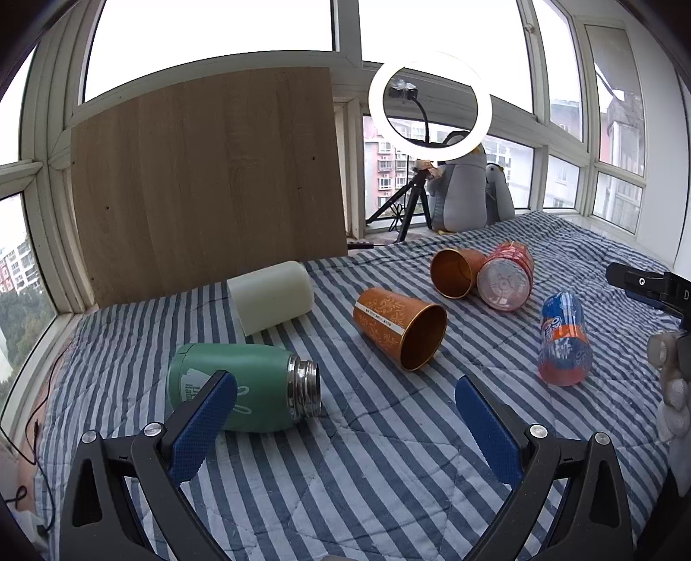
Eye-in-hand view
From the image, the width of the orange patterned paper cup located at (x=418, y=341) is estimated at 0.060m.
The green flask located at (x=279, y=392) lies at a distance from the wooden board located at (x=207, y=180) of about 0.396m.
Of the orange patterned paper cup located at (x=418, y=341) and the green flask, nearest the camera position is the green flask.
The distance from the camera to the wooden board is 0.390m.
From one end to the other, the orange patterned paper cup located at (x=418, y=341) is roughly 0.101m.
